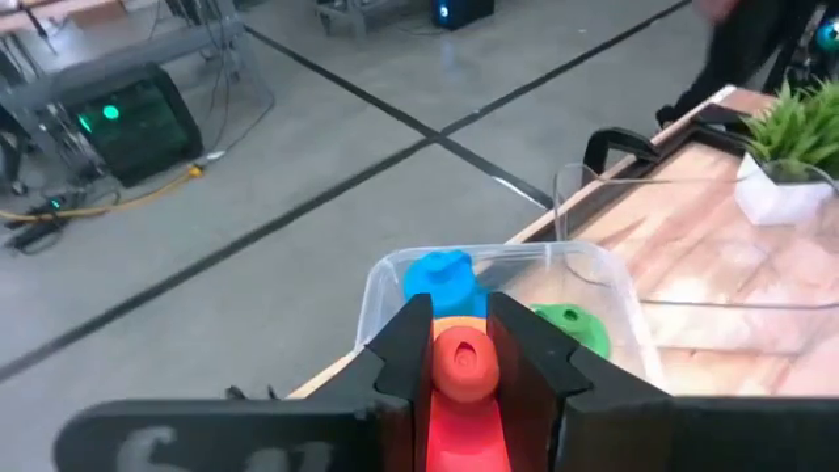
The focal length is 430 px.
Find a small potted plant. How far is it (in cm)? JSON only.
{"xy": [788, 172], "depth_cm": 44.0}
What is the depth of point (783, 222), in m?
0.488
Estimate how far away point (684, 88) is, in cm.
231.7
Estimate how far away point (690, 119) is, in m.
0.642
